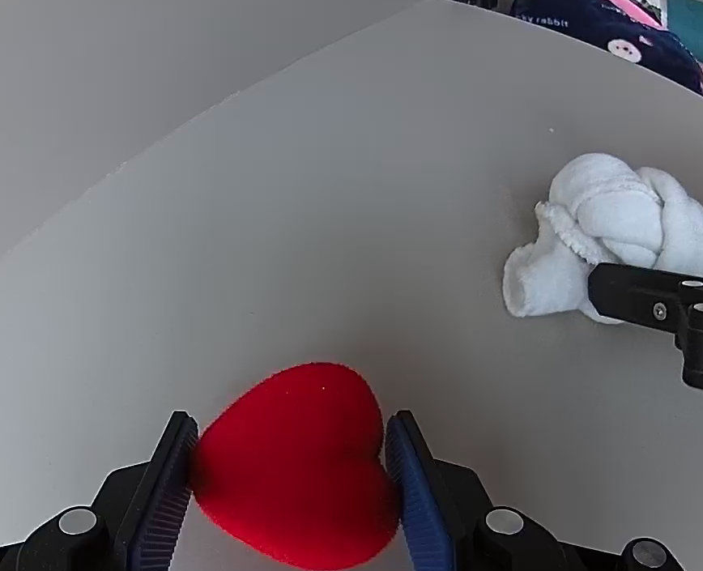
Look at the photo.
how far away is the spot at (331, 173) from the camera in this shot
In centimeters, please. roughly 22.5 cm
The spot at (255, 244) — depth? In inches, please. roughly 7.5 in
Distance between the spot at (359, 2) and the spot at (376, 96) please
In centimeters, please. roughly 13.3 cm
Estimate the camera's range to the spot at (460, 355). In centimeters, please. roughly 16.2 cm
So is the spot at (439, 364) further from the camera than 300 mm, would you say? no
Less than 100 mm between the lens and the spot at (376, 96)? no
